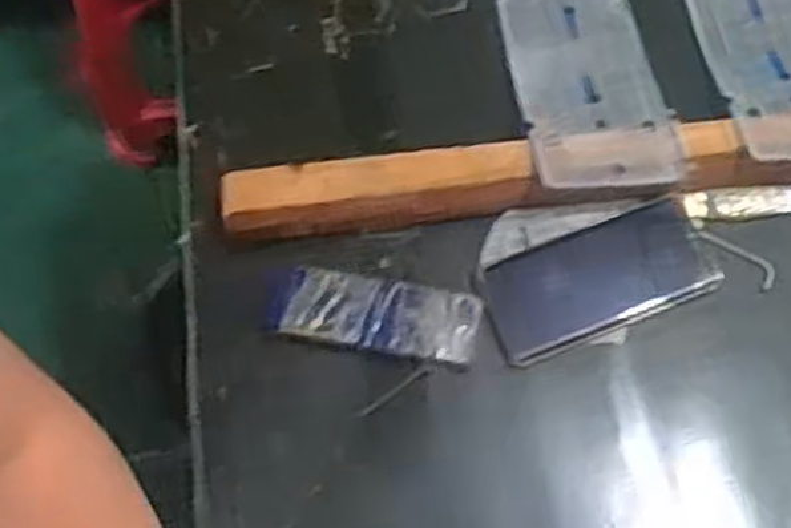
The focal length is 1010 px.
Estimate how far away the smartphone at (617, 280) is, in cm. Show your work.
Edge pixels: (489, 322), (697, 240)
True size across the line of sight ≈ 16.1 cm
Size in the image = √((697 - 489)² + (322 - 240)²) = 224 px
Depth = focal length × true size / size in the image = 1010 × 16.1 / 224 = 72.6 cm
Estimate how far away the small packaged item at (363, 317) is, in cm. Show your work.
Edge pixels: (274, 299), (478, 334)
True size across the line of sight ≈ 14.3 cm
Size in the image = √((478 - 274)² + (334 - 299)²) = 207 px
Depth = focal length × true size / size in the image = 1010 × 14.3 / 207 = 69.8 cm
